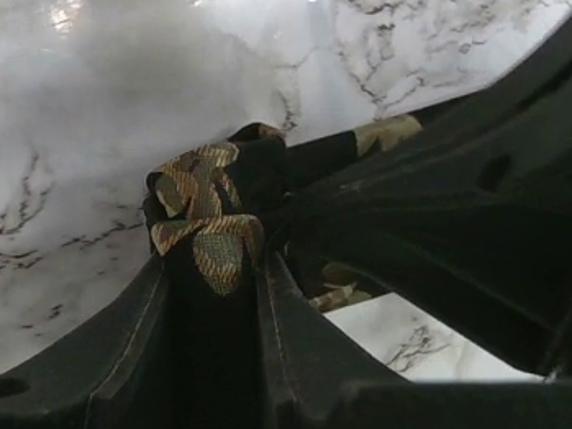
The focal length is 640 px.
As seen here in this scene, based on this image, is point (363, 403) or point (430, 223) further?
point (430, 223)

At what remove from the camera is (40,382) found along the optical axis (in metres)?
0.076

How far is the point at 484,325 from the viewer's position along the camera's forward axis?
0.560 feet

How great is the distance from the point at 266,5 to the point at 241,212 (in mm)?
90

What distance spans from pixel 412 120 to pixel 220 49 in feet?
0.217

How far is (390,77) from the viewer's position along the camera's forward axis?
8.73 inches

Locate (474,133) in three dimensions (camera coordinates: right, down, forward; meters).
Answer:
(0.041, -0.018, 0.142)

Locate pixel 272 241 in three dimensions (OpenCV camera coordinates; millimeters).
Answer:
(-3, 6, 135)

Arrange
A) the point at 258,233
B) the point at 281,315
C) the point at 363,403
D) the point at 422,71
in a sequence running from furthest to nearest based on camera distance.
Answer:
the point at 422,71
the point at 258,233
the point at 281,315
the point at 363,403

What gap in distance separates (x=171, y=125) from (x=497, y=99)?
0.089 metres

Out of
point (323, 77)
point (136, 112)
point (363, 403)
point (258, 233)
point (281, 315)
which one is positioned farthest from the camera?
point (323, 77)

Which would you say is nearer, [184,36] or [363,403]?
[363,403]

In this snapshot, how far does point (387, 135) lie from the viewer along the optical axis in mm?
210

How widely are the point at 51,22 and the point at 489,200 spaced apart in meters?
0.117

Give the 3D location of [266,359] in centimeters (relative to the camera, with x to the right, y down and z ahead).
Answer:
(-0.3, 1.9, 8.7)

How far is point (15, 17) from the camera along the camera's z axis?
0.158 meters

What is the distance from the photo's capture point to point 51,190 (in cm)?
16.9

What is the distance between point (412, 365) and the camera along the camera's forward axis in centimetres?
24.5

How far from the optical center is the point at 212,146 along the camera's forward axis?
12.9 centimetres

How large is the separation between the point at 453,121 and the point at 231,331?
8.3 centimetres

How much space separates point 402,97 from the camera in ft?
0.740

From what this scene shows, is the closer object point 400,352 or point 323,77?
point 323,77

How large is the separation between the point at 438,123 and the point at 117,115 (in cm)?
8.6
